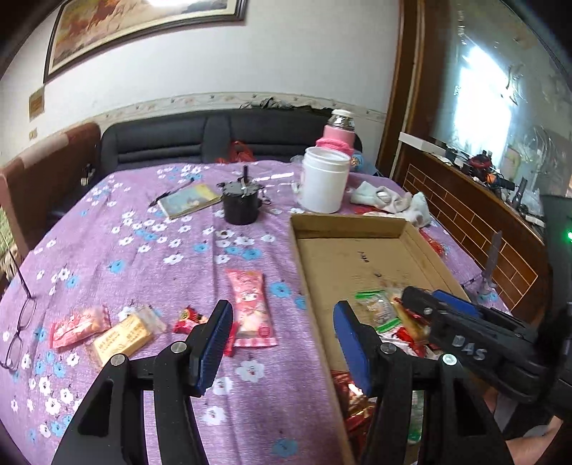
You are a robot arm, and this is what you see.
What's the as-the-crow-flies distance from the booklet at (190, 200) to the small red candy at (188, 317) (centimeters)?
26.4cm
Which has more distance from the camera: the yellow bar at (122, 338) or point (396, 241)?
point (396, 241)
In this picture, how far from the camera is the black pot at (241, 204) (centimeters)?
32.8cm
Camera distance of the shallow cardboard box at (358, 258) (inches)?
11.6in
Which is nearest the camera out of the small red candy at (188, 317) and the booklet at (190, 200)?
the small red candy
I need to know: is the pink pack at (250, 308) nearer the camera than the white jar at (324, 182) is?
yes
